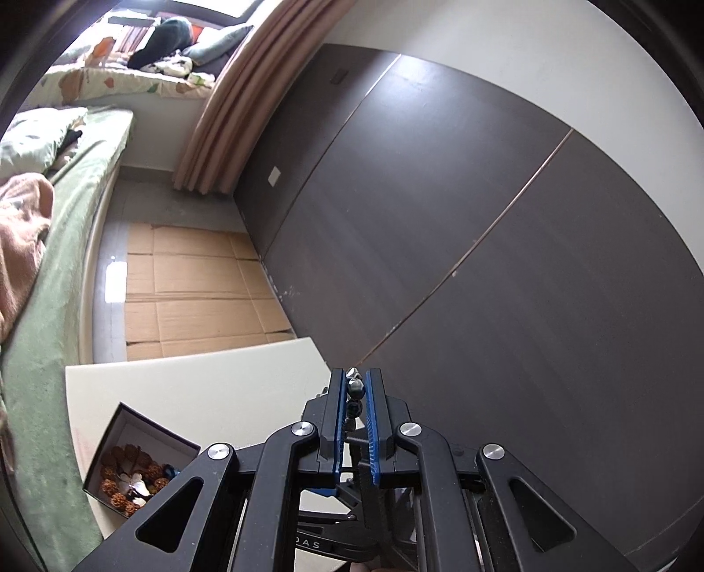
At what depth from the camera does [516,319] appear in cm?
57.4

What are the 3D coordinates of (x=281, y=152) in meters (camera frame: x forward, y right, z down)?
(1.219, -0.378, -0.806)

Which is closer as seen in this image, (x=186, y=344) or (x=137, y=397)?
(x=137, y=397)

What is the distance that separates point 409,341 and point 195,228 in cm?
118.7

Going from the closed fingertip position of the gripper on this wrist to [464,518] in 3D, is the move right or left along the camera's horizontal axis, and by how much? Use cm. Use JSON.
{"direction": "right", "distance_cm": 2.5}

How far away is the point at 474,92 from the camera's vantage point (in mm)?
581

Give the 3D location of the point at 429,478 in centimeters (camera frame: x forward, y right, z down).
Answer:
(5.7, 1.9, 4.4)

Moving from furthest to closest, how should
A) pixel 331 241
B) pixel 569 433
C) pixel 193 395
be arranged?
pixel 331 241 > pixel 569 433 > pixel 193 395

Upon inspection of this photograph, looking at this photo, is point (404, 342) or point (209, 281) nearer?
point (404, 342)

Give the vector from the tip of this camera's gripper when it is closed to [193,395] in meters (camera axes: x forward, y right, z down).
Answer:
(0.177, -0.218, 0.087)

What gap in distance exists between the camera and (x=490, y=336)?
0.619m

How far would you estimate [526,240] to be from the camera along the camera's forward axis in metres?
0.549

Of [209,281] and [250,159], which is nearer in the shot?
[209,281]

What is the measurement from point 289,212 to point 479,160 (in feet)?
2.779

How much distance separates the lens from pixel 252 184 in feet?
4.630

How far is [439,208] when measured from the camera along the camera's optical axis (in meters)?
0.704

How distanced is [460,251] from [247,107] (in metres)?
1.338

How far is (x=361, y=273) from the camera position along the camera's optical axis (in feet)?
2.938

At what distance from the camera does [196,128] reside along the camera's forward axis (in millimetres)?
1009

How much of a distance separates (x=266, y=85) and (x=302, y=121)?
14.11 inches

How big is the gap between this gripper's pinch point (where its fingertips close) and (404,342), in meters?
0.682

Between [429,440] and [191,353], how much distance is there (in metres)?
0.915

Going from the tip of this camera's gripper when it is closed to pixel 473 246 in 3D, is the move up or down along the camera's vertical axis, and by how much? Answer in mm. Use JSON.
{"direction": "up", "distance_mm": 189}

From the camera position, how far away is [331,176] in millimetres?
984

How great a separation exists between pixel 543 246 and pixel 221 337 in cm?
104.4

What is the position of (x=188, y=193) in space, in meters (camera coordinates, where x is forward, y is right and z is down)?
(1.334, -1.020, -0.689)

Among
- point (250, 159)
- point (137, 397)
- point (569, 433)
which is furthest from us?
point (250, 159)
